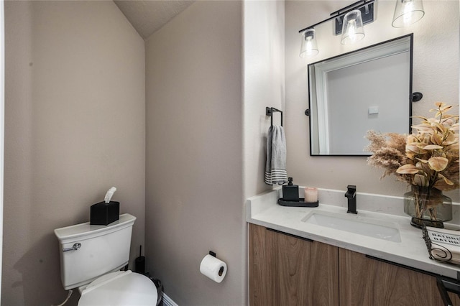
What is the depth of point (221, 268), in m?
1.102
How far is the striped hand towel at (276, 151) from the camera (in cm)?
118.7
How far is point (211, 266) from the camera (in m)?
1.082
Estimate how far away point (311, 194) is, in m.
1.272
